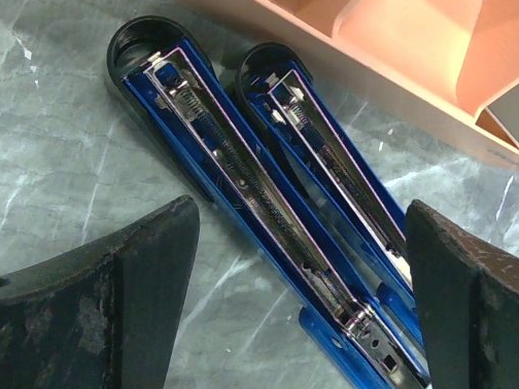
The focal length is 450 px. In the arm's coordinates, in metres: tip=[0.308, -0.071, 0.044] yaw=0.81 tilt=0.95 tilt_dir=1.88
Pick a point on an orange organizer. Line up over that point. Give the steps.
Orange organizer: at (429, 0)
Spot straight below the gripper: (276, 199)
Offset right in the picture: about 0.067 m
Offset up in the picture: about 0.079 m
Picture right, in the arm's axes = (cos(yaw), sin(yaw)) = (cos(0.81), sin(0.81)) = (0.689, 0.724)
Picture up, in the arm's axes = (-sin(yaw), cos(yaw)) = (-0.724, 0.689)
Move = offset right * picture right + offset up * picture up = 0.067 * (0.689, 0.724) + 0.079 * (-0.724, 0.689) = (-0.011, 0.103) m
Goal = tip + move = (0.308, -0.071) + (-0.011, 0.103) = (0.297, 0.032) m
Distance to move = sqrt((-0.011)^2 + 0.103^2) = 0.104 m
Lined up to begin with (within 0.02 m)? 0.104 >= 0.02, so no
